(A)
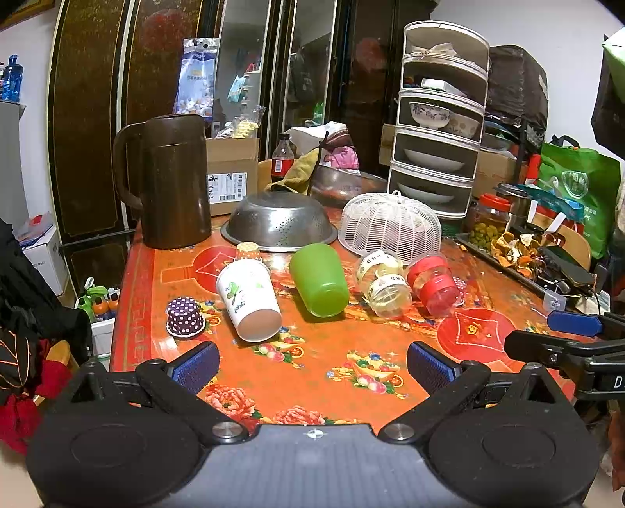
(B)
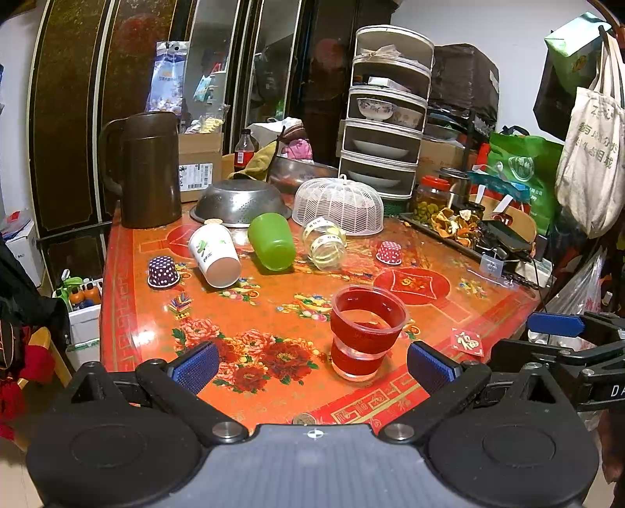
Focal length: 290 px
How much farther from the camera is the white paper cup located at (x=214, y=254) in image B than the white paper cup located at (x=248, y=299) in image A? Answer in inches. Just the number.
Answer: 2.6
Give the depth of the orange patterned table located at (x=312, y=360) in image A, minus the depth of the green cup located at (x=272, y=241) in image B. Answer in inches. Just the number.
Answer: -4.5
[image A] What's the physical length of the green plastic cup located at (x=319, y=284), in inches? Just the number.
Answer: 4.0
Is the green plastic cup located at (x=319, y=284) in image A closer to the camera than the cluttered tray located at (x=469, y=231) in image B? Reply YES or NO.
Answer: YES
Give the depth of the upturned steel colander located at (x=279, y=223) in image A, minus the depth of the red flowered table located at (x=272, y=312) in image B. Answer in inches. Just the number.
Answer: 7.4
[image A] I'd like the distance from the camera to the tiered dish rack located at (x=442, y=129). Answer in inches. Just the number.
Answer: 23.2
